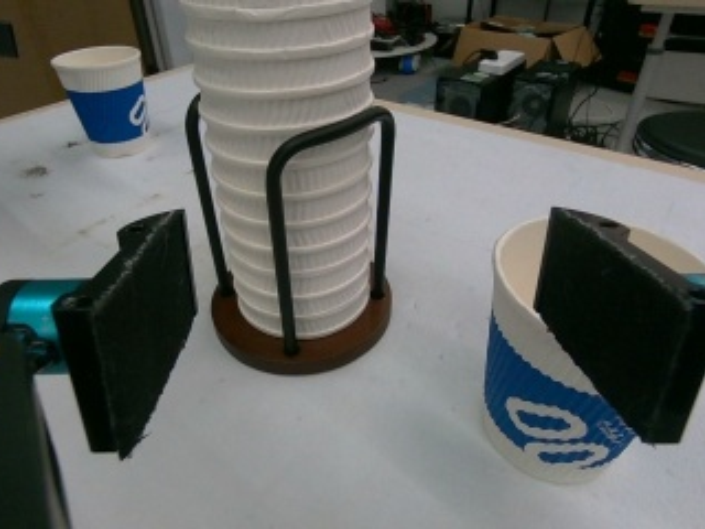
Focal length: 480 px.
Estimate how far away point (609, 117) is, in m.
2.246
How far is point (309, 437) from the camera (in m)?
0.222
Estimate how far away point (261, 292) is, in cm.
24.3
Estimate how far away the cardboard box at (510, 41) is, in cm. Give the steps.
True span: about 69.6 cm
Edge pixels: (459, 40), (594, 44)
Span in pixels = sqrt((594 - 459)^2 + (44 - 40)^2) = 135 px
Depth = focal length * true span / span in pixels = 480 * 69.6 / 135 = 247.5 cm
